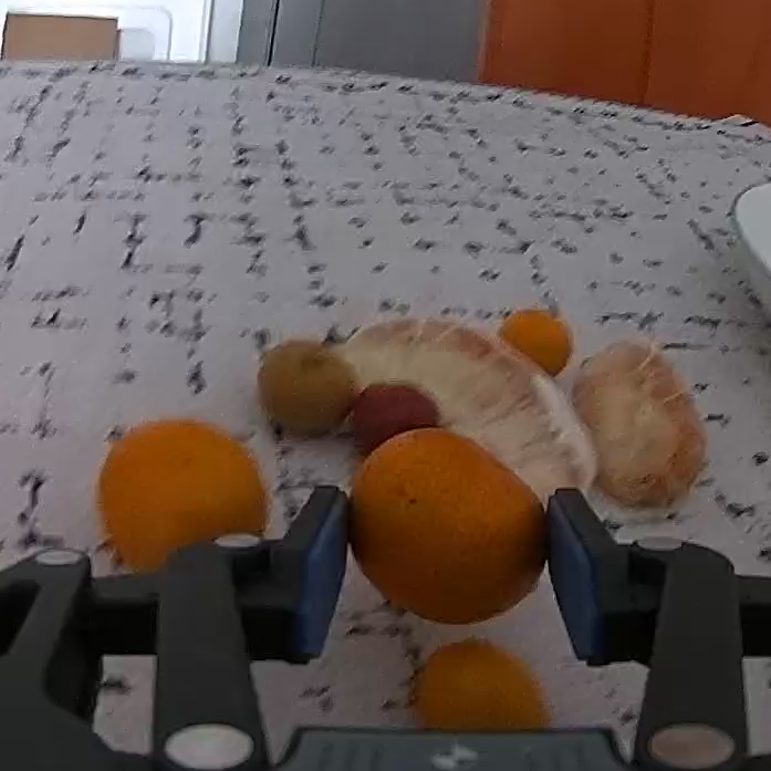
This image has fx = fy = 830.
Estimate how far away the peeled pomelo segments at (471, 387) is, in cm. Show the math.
True span: about 8.2 cm
Edges: (367, 325), (595, 462)
Apparent span = sqrt((595 - 367)^2 + (462 - 325)^2) = 266 px
Distance = focal length * true span / apparent span = 830 * 8.2 / 266 = 25.6 cm
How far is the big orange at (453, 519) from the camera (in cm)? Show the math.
True span: about 3.1 cm
Edges: (379, 594), (506, 467)
Apparent span = sqrt((506 - 379)^2 + (594 - 467)^2) = 180 px
Distance = focal length * true span / apparent span = 830 * 3.1 / 180 = 14.3 cm
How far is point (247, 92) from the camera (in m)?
0.458
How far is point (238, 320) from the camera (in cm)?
26.1
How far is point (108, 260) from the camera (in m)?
0.277
